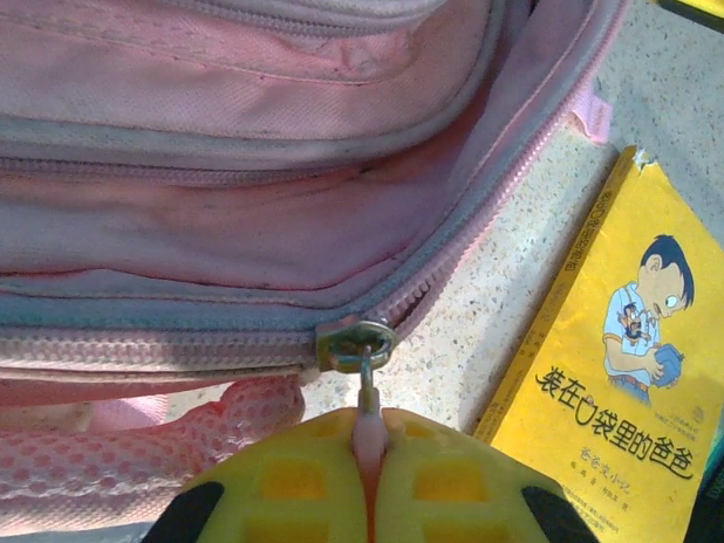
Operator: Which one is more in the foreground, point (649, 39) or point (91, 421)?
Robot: That would be point (91, 421).
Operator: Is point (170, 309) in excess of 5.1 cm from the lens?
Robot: Yes
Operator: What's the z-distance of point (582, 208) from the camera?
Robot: Looks like 25.9 cm.
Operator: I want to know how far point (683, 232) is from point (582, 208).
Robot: The distance is about 7.4 cm.
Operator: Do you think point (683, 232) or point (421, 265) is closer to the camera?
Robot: Point (421, 265) sits closer.
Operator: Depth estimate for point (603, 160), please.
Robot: It's about 27.0 cm away.
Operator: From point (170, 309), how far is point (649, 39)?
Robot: Close to 34.5 cm.
